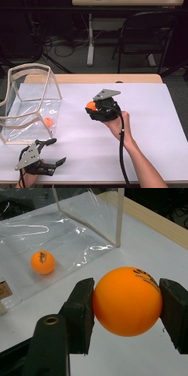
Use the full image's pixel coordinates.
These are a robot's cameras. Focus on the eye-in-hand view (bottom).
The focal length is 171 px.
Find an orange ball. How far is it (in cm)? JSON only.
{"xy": [127, 301], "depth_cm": 7.7}
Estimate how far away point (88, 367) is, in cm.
21.7
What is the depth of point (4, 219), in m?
0.396
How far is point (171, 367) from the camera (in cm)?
22.2
